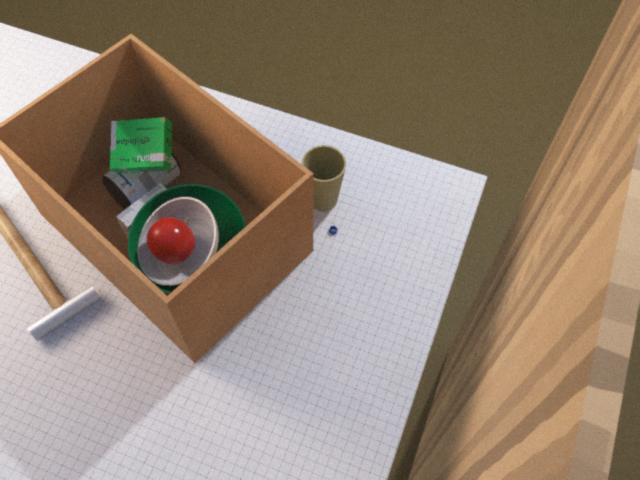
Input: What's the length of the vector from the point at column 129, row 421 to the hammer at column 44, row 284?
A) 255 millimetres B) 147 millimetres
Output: A
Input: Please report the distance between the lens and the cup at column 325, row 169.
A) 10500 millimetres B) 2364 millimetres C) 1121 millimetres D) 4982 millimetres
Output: C
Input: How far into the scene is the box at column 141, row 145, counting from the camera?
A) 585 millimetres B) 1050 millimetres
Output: B
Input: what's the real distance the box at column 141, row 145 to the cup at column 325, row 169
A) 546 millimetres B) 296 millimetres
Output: B
